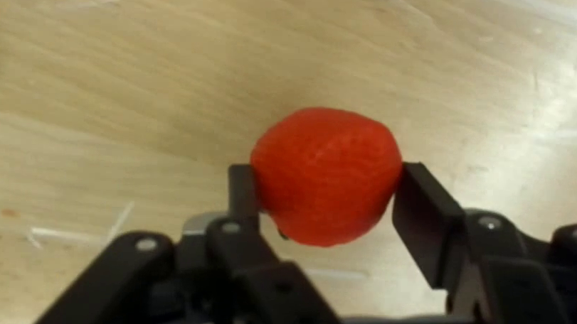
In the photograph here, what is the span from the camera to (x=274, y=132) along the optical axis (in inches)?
6.52

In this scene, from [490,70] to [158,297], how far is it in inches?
6.33

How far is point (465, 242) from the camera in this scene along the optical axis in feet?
0.406

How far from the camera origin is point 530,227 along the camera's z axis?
0.715 feet

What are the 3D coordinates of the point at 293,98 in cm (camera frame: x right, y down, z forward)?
(0.2, -2.4, 20.1)

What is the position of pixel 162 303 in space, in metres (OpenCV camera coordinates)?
(-0.028, 0.031, 0.112)

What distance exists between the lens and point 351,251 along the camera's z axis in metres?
0.208

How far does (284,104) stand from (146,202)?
0.064 m

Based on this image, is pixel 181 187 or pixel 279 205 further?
pixel 181 187

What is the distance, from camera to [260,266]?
0.104 m

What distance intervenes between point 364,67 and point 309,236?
76 millimetres

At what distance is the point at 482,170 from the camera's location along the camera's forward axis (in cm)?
21.4

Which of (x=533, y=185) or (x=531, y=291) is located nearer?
(x=531, y=291)

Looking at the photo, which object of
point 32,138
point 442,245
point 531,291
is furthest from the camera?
point 32,138

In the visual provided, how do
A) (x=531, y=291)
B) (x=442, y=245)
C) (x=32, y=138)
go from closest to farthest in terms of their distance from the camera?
(x=531, y=291) < (x=442, y=245) < (x=32, y=138)

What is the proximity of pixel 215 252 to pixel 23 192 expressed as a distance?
107 millimetres

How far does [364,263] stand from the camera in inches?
8.22

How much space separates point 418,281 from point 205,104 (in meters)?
0.111

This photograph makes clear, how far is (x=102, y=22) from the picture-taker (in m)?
0.187

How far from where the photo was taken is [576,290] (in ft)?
0.389

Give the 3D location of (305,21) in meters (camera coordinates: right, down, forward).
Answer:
(0.006, -0.053, 0.200)

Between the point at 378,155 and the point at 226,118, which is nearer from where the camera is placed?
the point at 378,155
